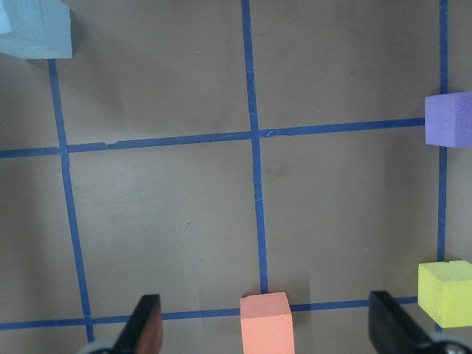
**Question:** Question for the scene: gripper goes 40 centimetres ahead in its facing direction — is the resting block at 445,283 still beyond it? Return JSON.
**Answer:** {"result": false}

**Question:** How far across, left or right, is the resting block at 445,283 from the jaws, in cm? Round it. Return JSON. Count right as positive.
**Answer:** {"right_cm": 23}

